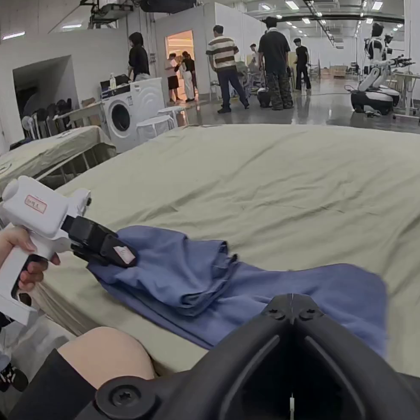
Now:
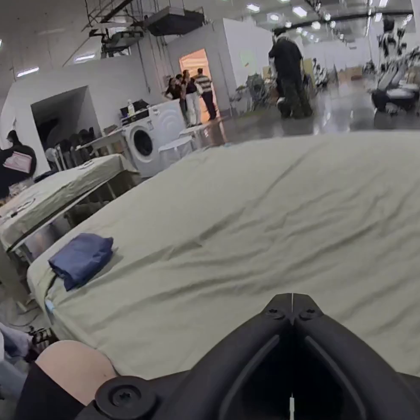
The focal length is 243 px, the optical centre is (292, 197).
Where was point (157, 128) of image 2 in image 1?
[136, 104]
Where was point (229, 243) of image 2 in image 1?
[202, 209]
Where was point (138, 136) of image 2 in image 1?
[117, 110]
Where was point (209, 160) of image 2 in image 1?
[186, 138]
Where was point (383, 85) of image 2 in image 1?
[363, 87]
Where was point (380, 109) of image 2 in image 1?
[357, 109]
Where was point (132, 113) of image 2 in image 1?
[114, 87]
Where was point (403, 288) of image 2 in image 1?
[356, 254]
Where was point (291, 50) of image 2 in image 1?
[279, 42]
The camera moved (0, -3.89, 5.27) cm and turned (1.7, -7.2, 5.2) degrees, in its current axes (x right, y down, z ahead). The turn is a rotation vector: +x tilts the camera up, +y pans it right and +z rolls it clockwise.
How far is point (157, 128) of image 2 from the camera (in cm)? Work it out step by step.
Same point in image 1: (136, 104)
Lens distortion: too large to triangulate
Depth ≈ 247.3 cm
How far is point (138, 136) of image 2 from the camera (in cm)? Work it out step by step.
Same point in image 1: (117, 110)
Lens distortion: too large to triangulate
Depth ≈ 258.4 cm
